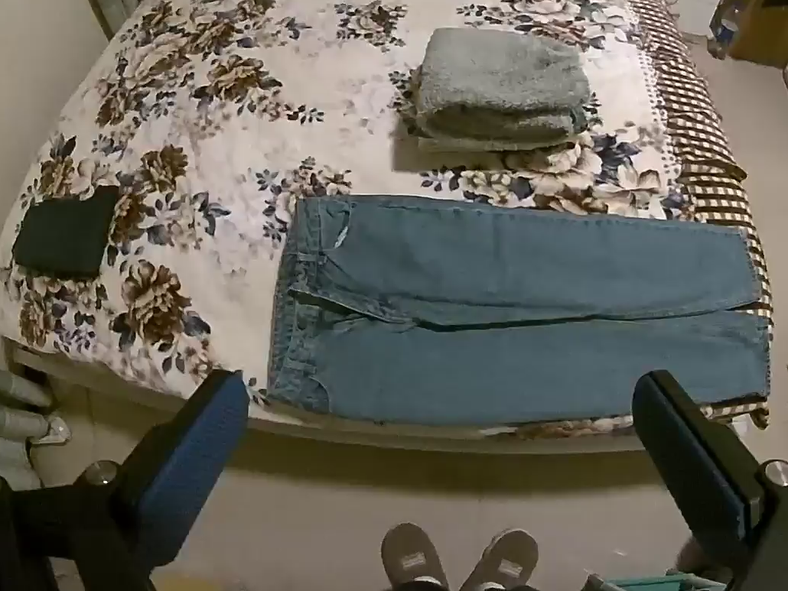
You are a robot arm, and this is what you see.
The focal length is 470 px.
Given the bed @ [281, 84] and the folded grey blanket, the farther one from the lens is the bed.
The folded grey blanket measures 0.308m across.
